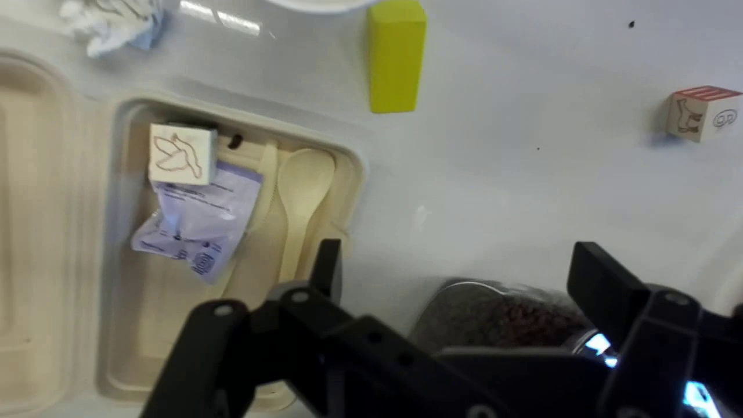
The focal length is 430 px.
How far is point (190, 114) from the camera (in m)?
0.240
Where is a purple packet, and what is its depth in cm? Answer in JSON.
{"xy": [209, 214], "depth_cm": 27.0}
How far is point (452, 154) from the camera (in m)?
0.298
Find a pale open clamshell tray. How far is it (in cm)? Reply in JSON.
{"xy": [170, 310], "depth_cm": 30.8}
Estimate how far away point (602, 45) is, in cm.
28.1
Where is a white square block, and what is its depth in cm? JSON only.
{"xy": [182, 155], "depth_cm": 23.1}
